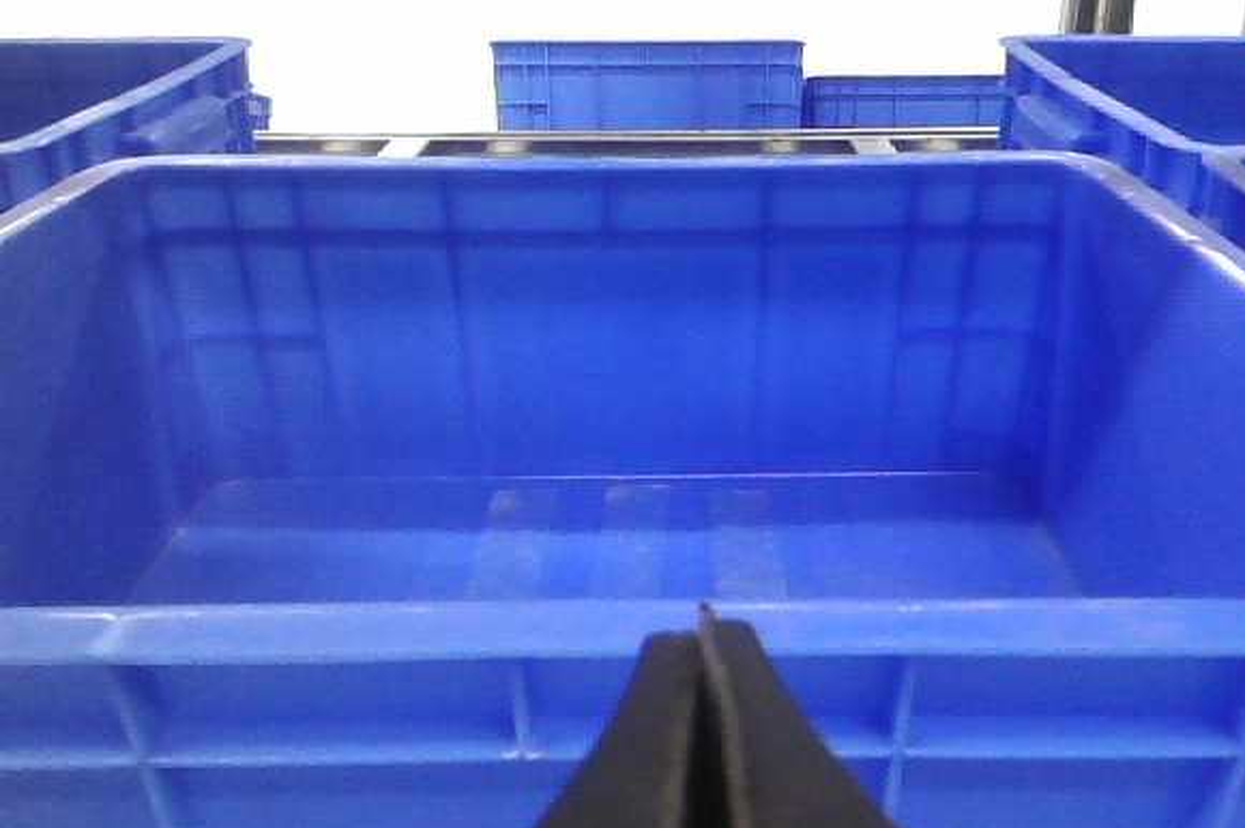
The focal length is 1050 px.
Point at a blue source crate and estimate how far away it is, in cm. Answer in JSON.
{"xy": [554, 86], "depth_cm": 148.5}
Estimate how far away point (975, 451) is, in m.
0.524
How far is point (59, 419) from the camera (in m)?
0.396
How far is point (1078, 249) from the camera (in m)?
0.451
